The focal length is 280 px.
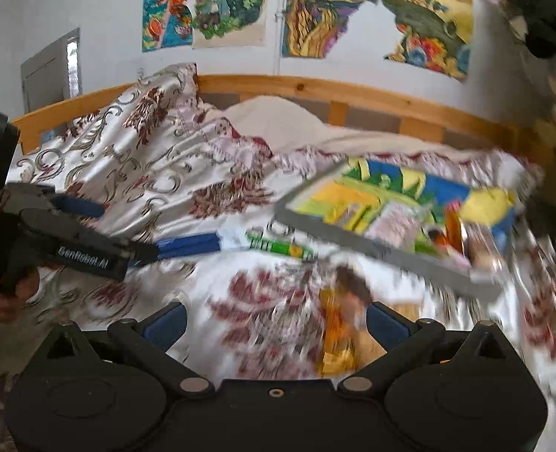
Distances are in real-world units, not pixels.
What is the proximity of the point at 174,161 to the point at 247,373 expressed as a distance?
42.7 cm

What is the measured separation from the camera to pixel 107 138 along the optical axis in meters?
0.468

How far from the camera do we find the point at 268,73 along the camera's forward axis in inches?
29.01

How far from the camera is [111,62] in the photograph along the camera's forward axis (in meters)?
0.873

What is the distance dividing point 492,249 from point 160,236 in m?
0.435

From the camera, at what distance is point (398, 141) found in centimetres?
59.3

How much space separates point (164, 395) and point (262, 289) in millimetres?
257

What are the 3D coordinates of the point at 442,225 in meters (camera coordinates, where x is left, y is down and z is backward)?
(-0.260, -0.004, -0.385)

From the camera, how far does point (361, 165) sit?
0.562 metres

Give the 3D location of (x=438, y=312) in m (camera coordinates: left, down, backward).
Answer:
(-0.178, 0.094, -0.263)

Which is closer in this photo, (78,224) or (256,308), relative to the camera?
(78,224)

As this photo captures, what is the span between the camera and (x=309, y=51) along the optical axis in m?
0.667

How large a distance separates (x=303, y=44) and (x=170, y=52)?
18.44 inches

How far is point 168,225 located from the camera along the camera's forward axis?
0.391 meters

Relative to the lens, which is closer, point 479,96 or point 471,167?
point 471,167

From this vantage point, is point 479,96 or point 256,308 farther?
point 479,96

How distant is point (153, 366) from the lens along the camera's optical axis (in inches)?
2.33

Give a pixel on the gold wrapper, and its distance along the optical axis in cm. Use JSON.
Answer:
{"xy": [335, 327], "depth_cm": 25.8}
